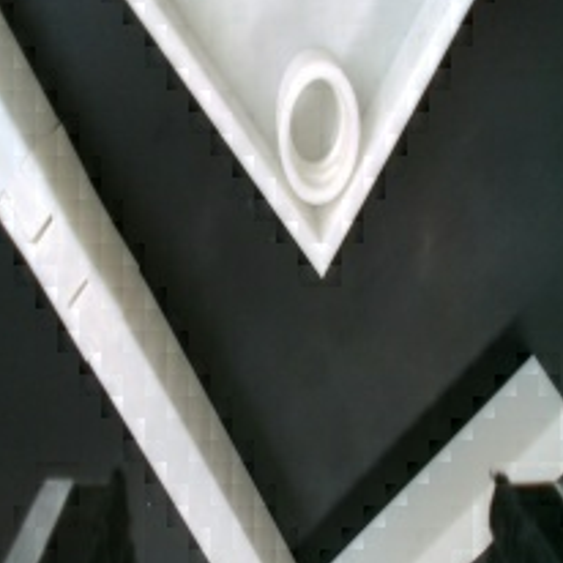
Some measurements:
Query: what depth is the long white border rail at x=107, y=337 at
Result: It's roughly 19.0 cm from the lens.
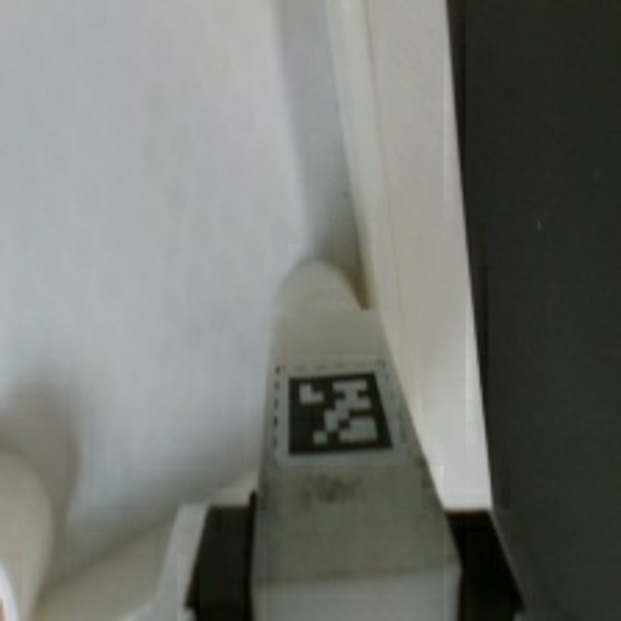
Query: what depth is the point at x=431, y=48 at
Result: It's roughly 11.6 cm from the lens.
